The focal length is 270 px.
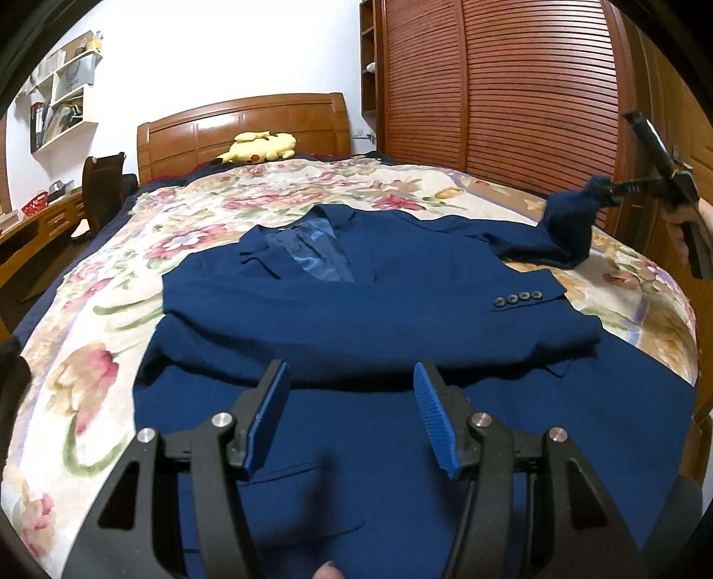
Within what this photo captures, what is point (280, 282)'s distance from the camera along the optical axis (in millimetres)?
326

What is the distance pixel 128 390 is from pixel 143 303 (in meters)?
0.181

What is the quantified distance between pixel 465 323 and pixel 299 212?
522mm

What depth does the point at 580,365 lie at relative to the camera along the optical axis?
0.182 m

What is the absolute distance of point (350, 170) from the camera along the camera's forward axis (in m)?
1.214

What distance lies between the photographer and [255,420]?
7.4 centimetres

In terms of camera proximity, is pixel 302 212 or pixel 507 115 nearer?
pixel 302 212

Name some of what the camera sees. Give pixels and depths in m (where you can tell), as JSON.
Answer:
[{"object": "navy suit jacket", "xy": [357, 285], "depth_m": 0.319}, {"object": "floral bed", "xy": [89, 348]}]

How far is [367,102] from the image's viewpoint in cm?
168.5

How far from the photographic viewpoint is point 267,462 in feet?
0.466

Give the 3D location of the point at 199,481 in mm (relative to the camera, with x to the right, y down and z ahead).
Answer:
(-37, 45, 47)

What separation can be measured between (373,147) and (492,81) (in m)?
1.345

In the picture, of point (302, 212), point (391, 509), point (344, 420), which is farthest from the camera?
point (302, 212)

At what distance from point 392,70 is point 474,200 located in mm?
1229

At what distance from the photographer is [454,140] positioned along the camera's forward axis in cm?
102.8

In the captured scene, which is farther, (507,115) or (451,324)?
(507,115)

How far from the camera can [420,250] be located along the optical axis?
38.7 centimetres

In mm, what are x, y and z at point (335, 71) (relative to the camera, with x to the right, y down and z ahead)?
(-143, -1657, 1520)
